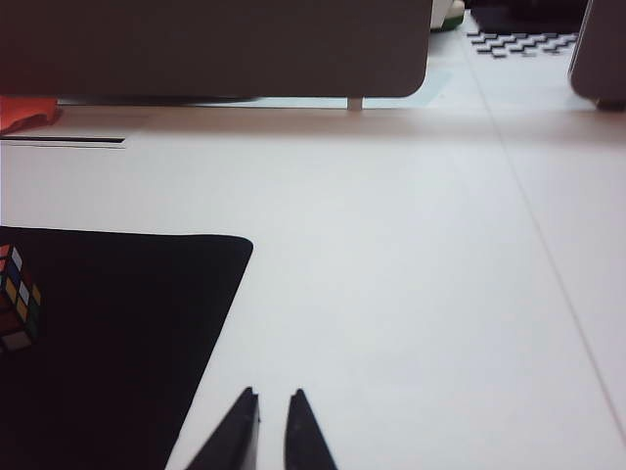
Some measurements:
What depth would a depth sensor at the camera report for the cube at <17, 298> in cm? Leave out the unit.
32.0

So how far away from us is the point at <10, 174> in this picture in cm? Leave out the unit.
56.8

Could you estimate how far the point at <248, 118> is from the camera in cm? Leave out the unit.
68.8

